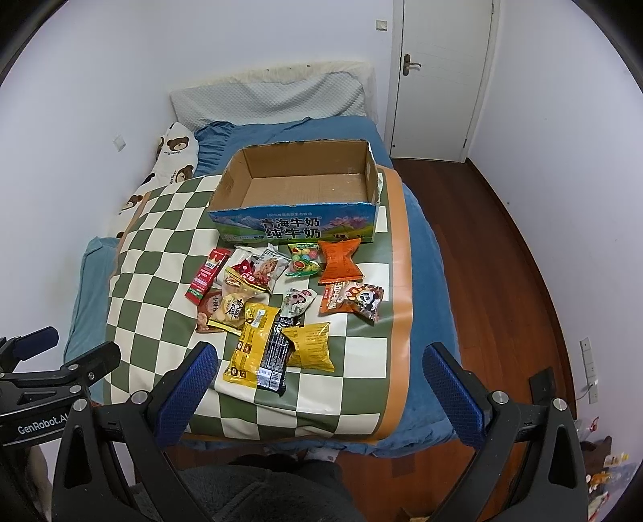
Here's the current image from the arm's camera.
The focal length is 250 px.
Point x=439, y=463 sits 799 millimeters from the camera.
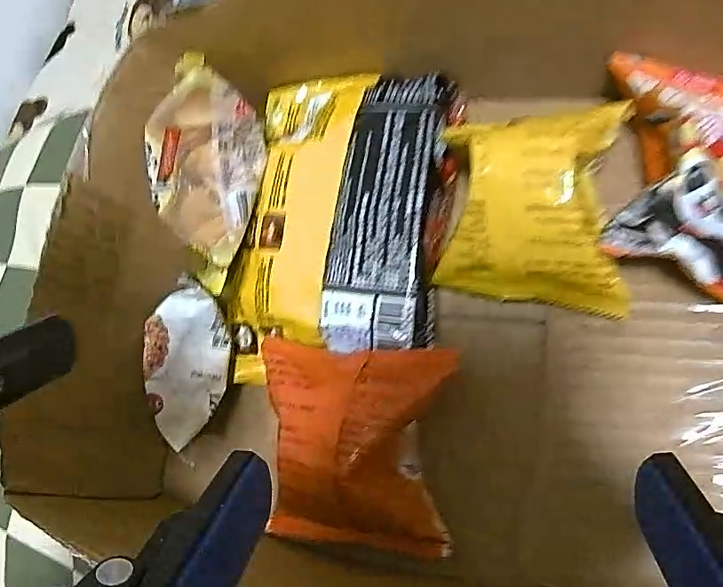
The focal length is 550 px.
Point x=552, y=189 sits 190 millimeters from the camera.
